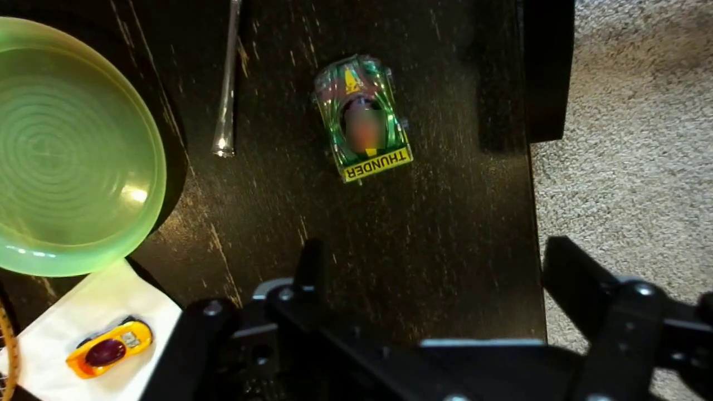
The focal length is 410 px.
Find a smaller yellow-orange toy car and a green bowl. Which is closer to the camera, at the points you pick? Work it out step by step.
Smaller yellow-orange toy car: pixel (117, 343), depth ≈ 34.7 cm
Green bowl: pixel (82, 157), depth ≈ 31.2 cm
Compare the depths: 31.2 < 34.7
Closer: green bowl
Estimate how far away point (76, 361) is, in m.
0.344
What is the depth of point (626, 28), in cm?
68.2
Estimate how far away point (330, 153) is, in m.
0.320
